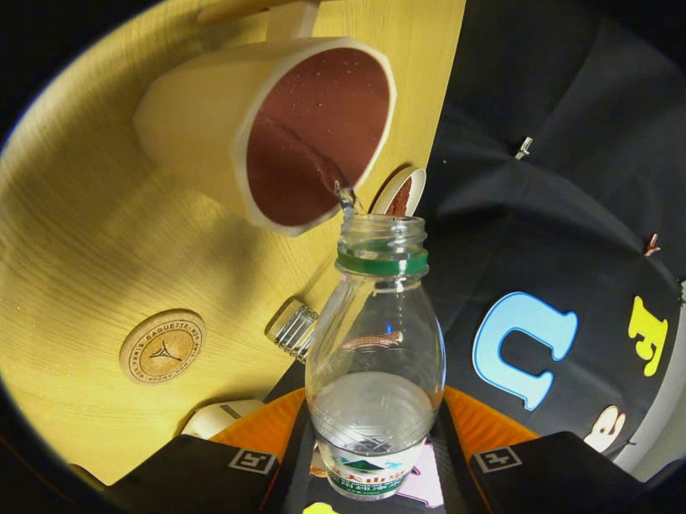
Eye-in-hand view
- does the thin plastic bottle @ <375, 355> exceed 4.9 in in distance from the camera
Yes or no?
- no
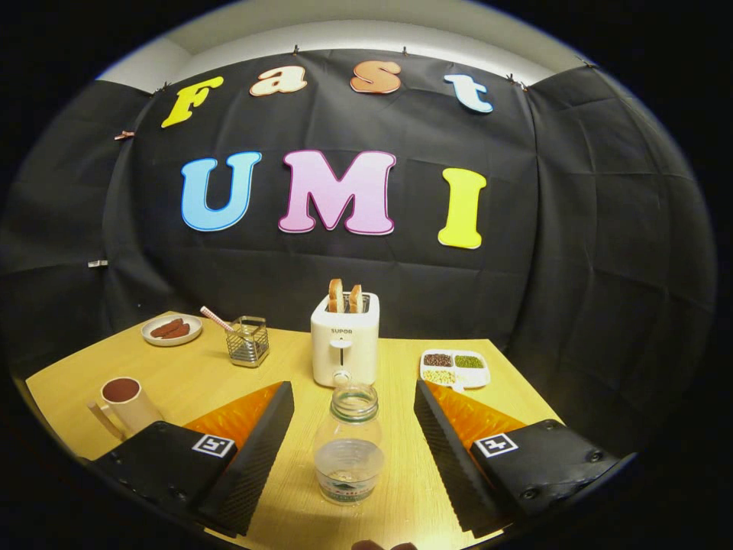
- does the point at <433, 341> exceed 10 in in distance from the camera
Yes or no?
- yes
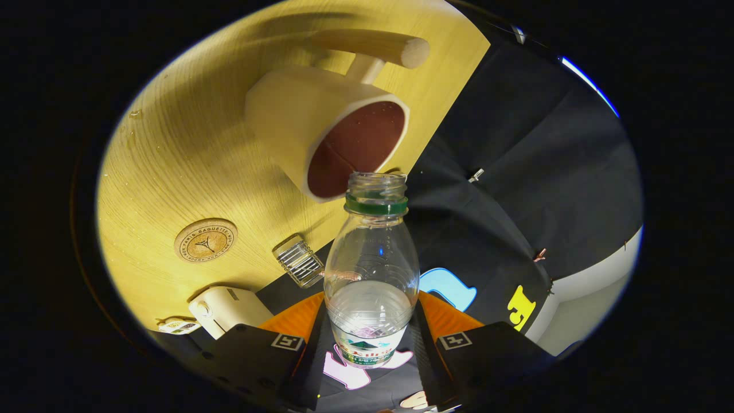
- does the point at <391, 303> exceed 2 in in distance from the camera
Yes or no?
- yes
